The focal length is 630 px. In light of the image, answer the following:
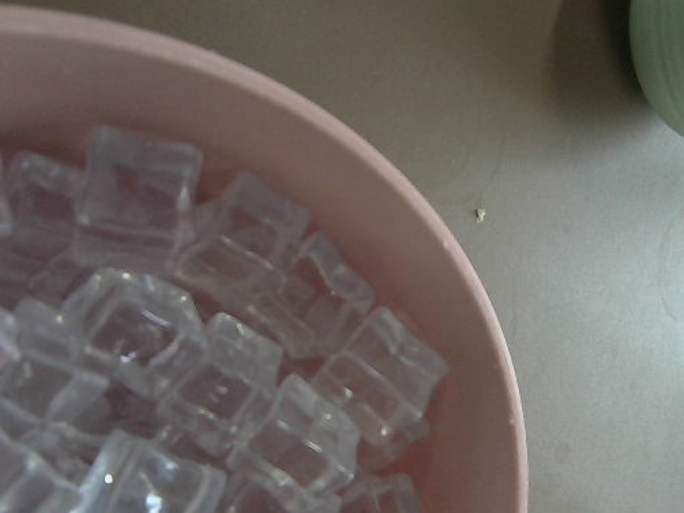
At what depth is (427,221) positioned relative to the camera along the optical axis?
0.126 meters

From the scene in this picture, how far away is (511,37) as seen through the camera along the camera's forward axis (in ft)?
0.874

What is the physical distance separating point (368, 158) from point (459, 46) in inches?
6.10

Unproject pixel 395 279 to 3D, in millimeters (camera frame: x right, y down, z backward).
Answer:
(13, 5, -147)

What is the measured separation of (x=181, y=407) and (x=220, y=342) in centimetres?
1.7

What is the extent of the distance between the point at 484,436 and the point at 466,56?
0.539 feet

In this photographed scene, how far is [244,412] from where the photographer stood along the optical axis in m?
0.151

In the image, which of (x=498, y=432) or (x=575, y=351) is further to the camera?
(x=575, y=351)

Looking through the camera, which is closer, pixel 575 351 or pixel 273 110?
pixel 273 110

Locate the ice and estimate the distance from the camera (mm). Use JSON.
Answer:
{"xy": [146, 359], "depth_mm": 142}

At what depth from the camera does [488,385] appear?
0.143m

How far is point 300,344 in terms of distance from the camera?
156 millimetres

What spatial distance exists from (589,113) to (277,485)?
230 mm

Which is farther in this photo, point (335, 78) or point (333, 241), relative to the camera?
point (335, 78)

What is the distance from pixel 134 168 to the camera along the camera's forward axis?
0.135 meters

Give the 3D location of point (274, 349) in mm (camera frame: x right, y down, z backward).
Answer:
(-16, 23, -155)

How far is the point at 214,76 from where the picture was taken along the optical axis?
0.347ft

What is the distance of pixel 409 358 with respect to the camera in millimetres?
153
